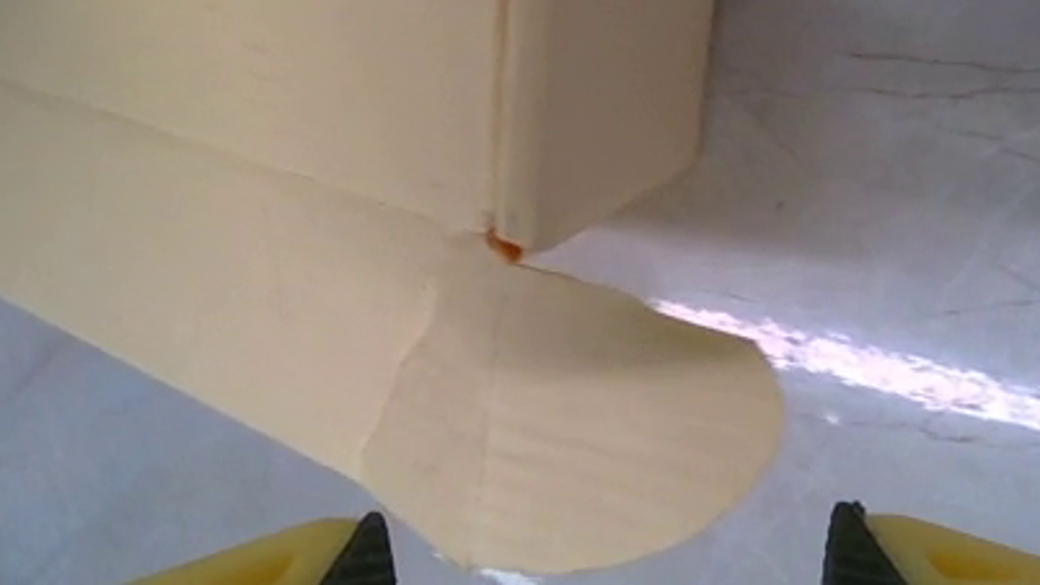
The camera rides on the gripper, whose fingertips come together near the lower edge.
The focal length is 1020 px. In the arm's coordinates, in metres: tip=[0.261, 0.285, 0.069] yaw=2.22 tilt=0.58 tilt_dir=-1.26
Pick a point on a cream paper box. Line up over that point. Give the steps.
Cream paper box: pixel (335, 1)
Spot straight below the gripper: (690, 480)
Gap right in the picture ≈ -0.045 m
Gap up in the picture ≈ 0.048 m
Picture right, in the arm's axes = (cos(yaw), sin(yaw)) = (cos(2.22), sin(2.22)) = (-0.605, 0.797)
Picture up, in the arm's axes = (-sin(yaw), cos(yaw)) = (-0.797, -0.605)
Move = gap right × picture right + gap up × picture up = -0.045 × (-0.605, 0.797) + 0.048 × (-0.797, -0.605) = (-0.011, -0.065) m
Target = tip + move = (0.261, 0.285) + (-0.011, -0.065) = (0.250, 0.220) m
Length of the move = √((-0.011)² + (-0.065)²) = 0.066 m
Lined up before moving (within 0.02 m)? 0.066 ≥ 0.02, so no
